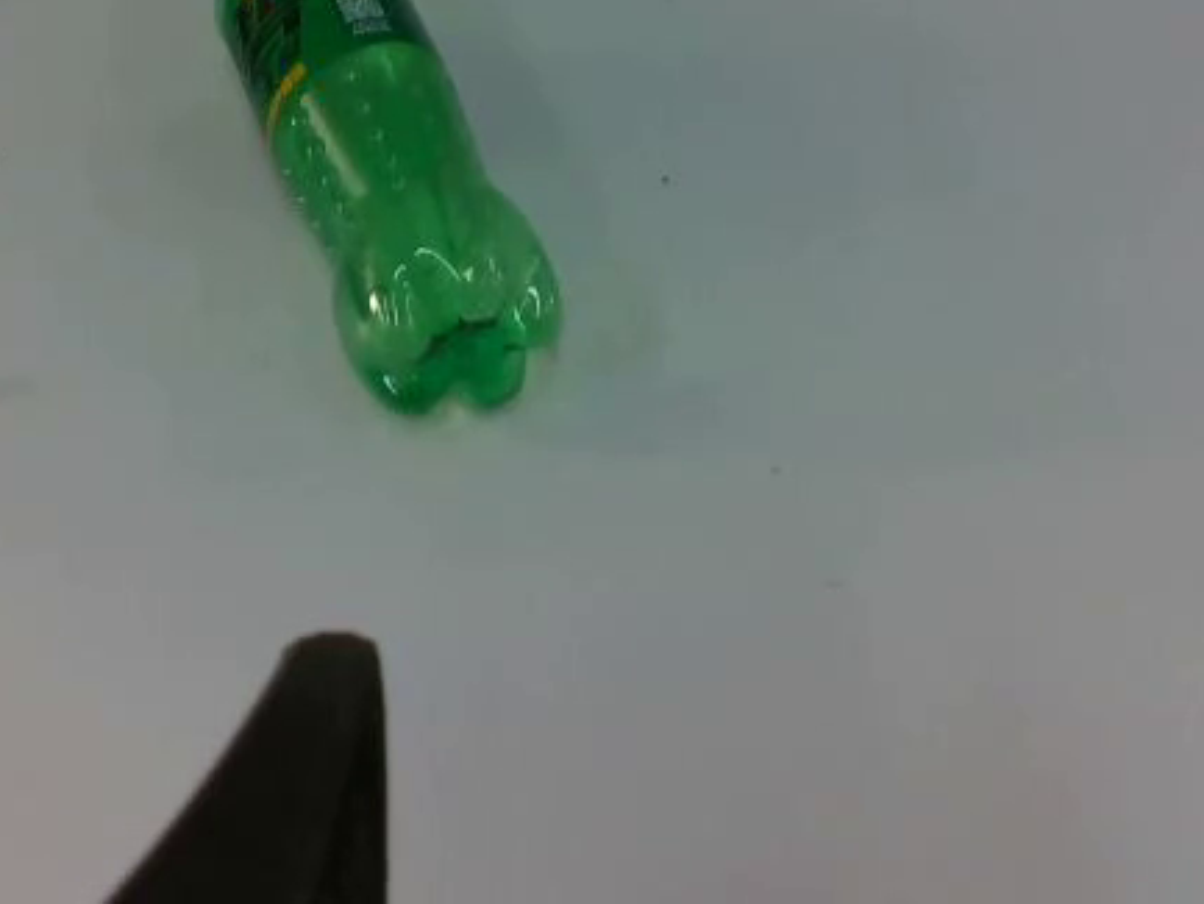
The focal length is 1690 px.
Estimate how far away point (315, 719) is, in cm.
9.9
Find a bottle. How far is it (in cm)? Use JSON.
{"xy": [443, 271], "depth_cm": 45.0}
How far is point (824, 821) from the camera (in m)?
0.391
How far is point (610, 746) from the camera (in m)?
0.406
